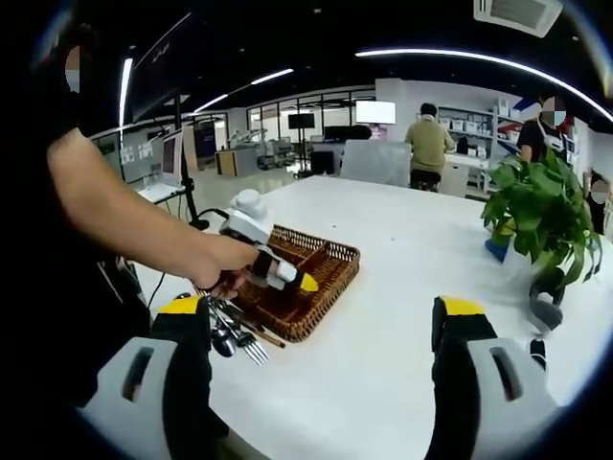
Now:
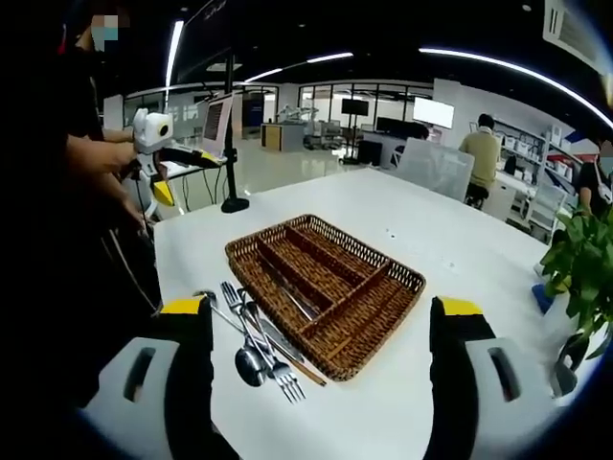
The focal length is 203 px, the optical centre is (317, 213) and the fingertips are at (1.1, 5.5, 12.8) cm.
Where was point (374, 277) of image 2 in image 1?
[314, 256]
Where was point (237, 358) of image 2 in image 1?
[212, 338]
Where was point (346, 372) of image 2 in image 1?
[301, 333]
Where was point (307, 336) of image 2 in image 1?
[266, 311]
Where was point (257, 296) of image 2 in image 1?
[222, 289]
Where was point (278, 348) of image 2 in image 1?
[242, 323]
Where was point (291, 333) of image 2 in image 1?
[252, 310]
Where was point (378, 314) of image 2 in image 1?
[323, 286]
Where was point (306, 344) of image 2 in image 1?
[265, 317]
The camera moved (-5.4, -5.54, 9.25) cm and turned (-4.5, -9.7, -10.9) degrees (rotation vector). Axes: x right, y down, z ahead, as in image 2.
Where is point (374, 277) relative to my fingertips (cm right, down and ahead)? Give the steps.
In image 1: (314, 256)
Lens distortion: too large to triangulate
Estimated depth ≈ 36.6 cm
Right of the camera ≈ 11.0 cm
Down from the camera ≈ 12.2 cm
Offset = (right, down, depth) - fingertips = (11.0, 12.2, 36.6) - (1.1, 5.5, 12.8) = (9.9, 6.7, 23.8) cm
Would closing now pinch that exact spot? no
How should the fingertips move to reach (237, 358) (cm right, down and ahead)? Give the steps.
In image 1: (212, 338)
Lens distortion: too large to triangulate
Estimated depth ≈ 22.8 cm
Right of the camera ≈ -12.2 cm
Down from the camera ≈ 21.8 cm
Offset = (right, down, depth) - fingertips = (-12.2, 21.8, 22.8) - (1.1, 5.5, 12.8) = (-13.3, 16.3, 10.0) cm
Would closing now pinch that exact spot? no
